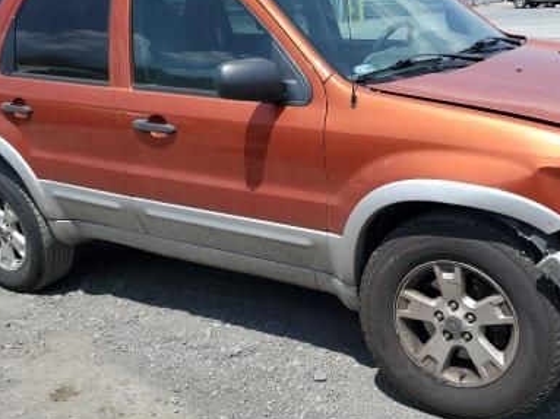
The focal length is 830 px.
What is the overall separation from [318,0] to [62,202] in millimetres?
1881

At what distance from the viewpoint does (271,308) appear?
465cm

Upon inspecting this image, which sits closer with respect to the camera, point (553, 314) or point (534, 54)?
point (553, 314)

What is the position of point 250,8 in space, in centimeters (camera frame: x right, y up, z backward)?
(-13, 90, -371)

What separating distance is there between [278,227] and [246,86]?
69cm

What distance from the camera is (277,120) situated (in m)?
3.57

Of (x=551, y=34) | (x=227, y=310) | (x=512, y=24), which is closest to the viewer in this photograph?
(x=227, y=310)

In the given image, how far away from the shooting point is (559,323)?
2.98 m

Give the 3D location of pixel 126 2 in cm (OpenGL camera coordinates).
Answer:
(-76, 103, -418)

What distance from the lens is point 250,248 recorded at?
12.8 feet

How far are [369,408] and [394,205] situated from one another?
92 centimetres

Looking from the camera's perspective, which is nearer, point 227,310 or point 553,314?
point 553,314

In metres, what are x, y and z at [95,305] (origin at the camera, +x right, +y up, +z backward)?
(-1.08, -0.57, -5.00)

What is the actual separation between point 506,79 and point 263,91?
102 cm

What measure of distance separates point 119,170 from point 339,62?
138 centimetres

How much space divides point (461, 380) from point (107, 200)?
2129mm

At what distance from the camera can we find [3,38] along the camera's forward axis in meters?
4.82

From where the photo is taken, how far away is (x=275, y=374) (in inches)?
155

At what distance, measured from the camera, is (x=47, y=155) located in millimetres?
4640

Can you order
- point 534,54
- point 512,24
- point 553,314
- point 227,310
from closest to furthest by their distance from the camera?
point 553,314 < point 534,54 < point 227,310 < point 512,24

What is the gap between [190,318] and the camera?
4.66 metres

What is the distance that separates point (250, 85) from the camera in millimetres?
3379
